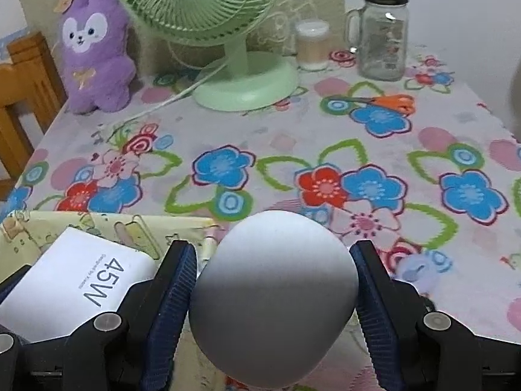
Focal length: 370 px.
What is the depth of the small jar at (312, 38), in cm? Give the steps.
Physical span ≈ 8.5 cm
Edge pixels: (311, 20), (316, 70)
Span in the image = √((316 - 311)² + (70 - 20)²) = 50 px
Depth = focal length · physical span / span in the image = 370 · 8.5 / 50 = 62.9 cm
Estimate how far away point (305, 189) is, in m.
0.396
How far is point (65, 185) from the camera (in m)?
0.438
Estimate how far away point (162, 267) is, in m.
0.100
